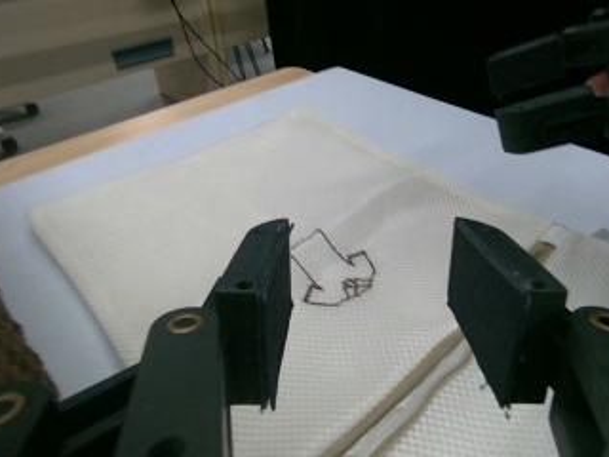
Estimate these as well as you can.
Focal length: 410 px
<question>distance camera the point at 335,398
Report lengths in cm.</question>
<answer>About 21.4 cm</answer>
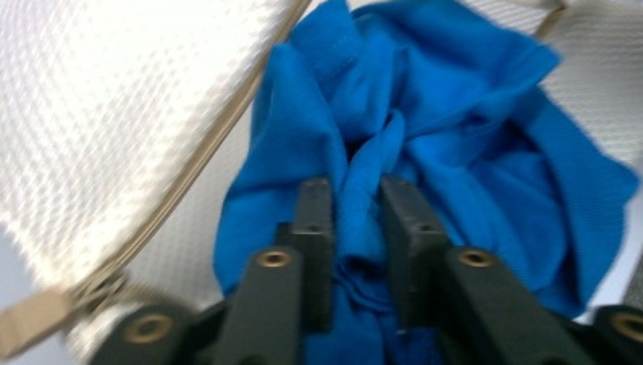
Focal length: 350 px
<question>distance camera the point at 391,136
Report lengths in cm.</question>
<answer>About 11.2 cm</answer>
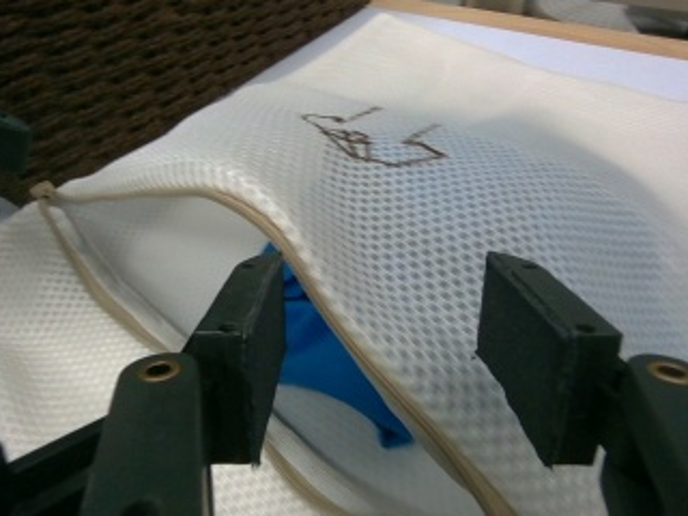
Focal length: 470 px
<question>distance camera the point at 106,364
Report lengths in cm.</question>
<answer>About 18.4 cm</answer>
